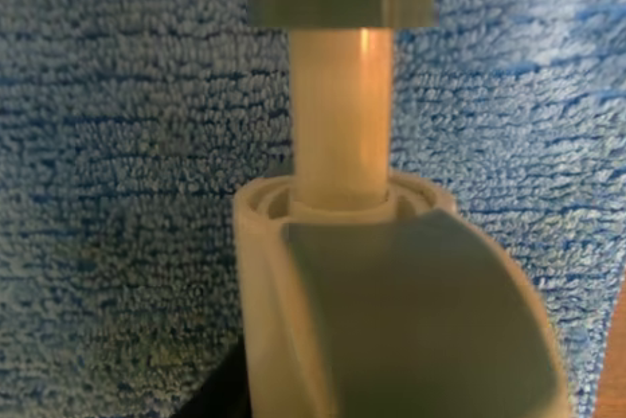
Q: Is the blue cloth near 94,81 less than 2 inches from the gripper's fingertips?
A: no
